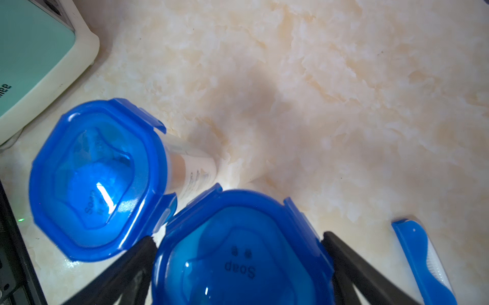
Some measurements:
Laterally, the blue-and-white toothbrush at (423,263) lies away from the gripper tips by 20.1 cm right.
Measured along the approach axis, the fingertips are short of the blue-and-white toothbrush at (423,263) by 5.3 cm.
